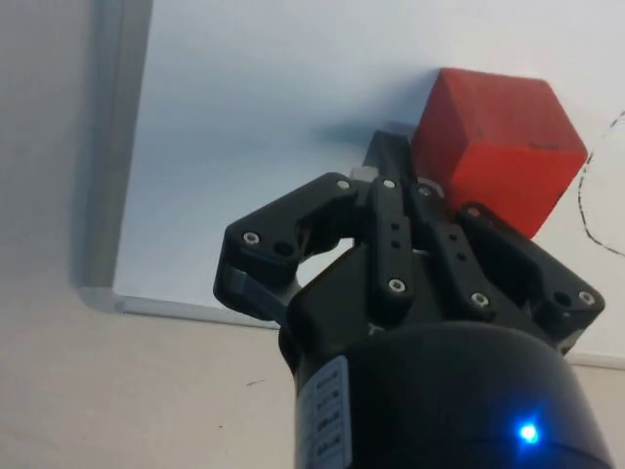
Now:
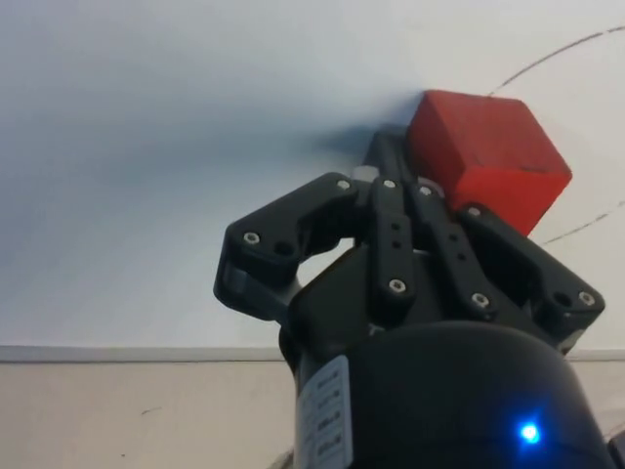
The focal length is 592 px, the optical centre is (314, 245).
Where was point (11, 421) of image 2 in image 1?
[124, 370]
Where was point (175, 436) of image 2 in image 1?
[270, 404]
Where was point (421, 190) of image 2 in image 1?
moved
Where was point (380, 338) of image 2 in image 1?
on the gripper
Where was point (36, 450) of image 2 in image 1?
[140, 403]
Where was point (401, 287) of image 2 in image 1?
moved
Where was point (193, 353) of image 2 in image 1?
hidden
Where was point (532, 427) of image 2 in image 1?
on the gripper
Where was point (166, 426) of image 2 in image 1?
[264, 392]
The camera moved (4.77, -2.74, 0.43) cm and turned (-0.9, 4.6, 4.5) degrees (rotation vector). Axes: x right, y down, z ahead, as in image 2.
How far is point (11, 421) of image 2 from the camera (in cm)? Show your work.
Same point in image 1: (124, 370)
Lens distortion: small
Corrected for the turn = (124, 370) rotated by (0.9, -4.6, -4.5) degrees = (81, 381)
Disparity in x = 81 − 11 = 70 px
Pixels from centre = 81 − 314 = -233 px
Depth = (focal length × move right − pixels from centre × move ahead) / disparity = (592 × 4.77 − (-233) × 0.43) / 70 = (2823.84 − (-100.19)) / 70 = 2924.03 / 70 = 41.8 cm
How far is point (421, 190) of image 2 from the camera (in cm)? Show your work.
Same point in image 1: it moved, so can't triangulate
Estimated depth ≈ 19.0 cm
